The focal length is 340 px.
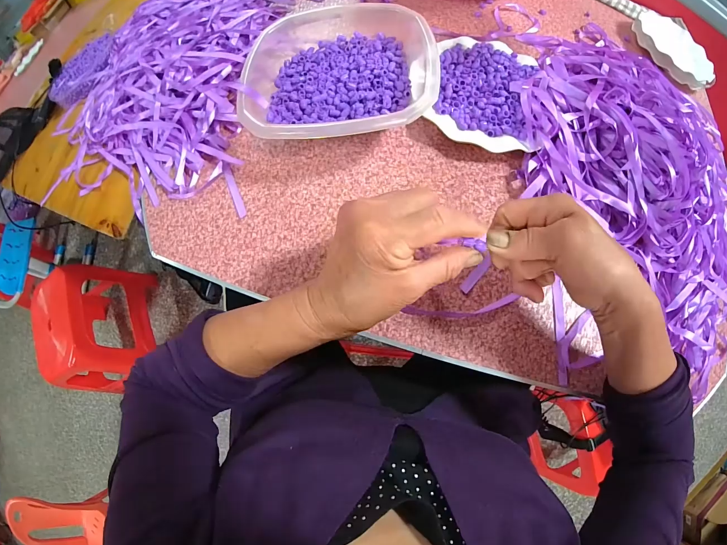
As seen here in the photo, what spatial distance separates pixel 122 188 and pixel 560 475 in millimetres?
1089

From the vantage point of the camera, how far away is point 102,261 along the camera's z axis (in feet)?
3.509

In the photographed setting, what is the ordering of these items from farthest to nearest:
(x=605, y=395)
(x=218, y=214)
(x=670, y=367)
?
(x=218, y=214)
(x=605, y=395)
(x=670, y=367)

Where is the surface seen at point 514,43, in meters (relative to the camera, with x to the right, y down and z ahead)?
(0.211, -0.336, 0.381)

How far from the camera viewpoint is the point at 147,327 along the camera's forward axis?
3.043ft

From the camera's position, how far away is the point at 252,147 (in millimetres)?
373

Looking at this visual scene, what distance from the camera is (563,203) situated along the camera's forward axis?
21.5cm

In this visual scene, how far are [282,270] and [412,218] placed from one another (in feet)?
0.579

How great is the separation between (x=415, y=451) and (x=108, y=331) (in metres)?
1.280

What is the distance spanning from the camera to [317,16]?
40.4cm

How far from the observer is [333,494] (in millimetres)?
195

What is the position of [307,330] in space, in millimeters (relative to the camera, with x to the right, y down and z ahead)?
(-41, 41, 244)

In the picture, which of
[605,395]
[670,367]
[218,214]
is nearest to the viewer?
[670,367]

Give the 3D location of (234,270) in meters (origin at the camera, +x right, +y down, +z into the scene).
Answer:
(-0.136, -0.002, 0.343)

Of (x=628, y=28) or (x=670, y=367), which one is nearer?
(x=670, y=367)

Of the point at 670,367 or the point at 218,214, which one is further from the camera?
the point at 218,214

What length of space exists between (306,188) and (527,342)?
276 millimetres

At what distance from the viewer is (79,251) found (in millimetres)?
1081

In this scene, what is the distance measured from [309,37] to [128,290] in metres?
0.889

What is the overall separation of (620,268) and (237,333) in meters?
0.289

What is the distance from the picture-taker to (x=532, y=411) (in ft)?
1.627

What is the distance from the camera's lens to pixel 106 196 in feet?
1.234
